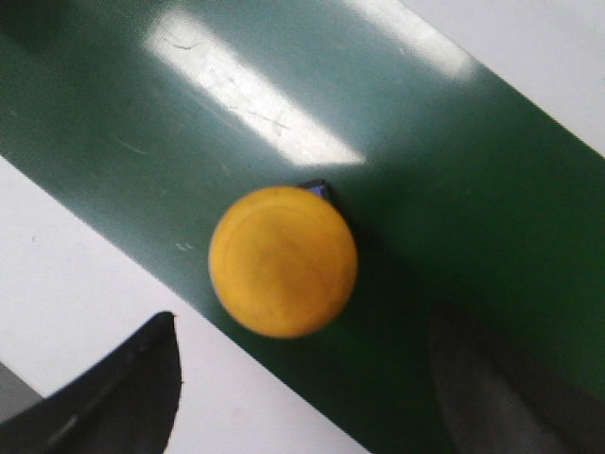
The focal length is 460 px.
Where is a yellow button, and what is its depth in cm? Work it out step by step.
Location: (285, 260)
Edge pixels: (249, 194), (317, 330)
Apparent size = √((317 − 249)² + (330 − 194)²) = 152 px
True size ≈ 4.1 cm
Depth = focal length × true size / apparent size = 460 × 4.1 / 152 = 12.4 cm
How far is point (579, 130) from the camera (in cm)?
24.2
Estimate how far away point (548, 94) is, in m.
0.242
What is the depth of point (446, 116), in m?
0.182
